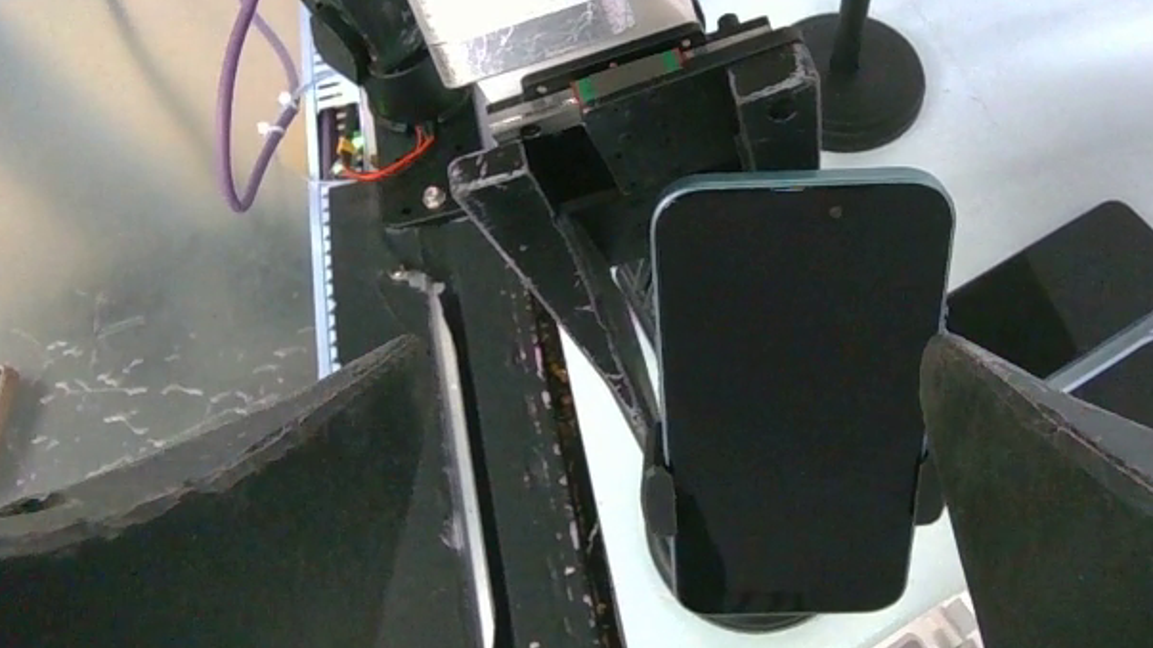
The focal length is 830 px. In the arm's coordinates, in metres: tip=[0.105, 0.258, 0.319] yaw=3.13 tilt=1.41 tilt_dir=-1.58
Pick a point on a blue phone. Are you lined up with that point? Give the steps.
Blue phone: at (804, 259)
Where the gripper would land, going straight down: (714, 593)
Error right in the picture ≈ 0.029 m
Error up in the picture ≈ 0.038 m
Picture right, in the arm's axes = (cos(yaw), sin(yaw)) = (cos(3.13), sin(3.13)) = (-1.000, 0.012)
Picture up, in the arm's axes = (-sin(yaw), cos(yaw)) = (-0.012, -1.000)
Move = error right × picture right + error up × picture up = 0.029 × (-1.000, 0.012) + 0.038 × (-0.012, -1.000) = (-0.029, -0.038) m
New position = tip + move = (0.105, 0.258) + (-0.029, -0.038) = (0.076, 0.220) m
Length of the move = √((-0.029)² + (-0.038)²) = 0.048 m
Lined up (within 0.02 m)? 0.048 ≥ 0.02, so no
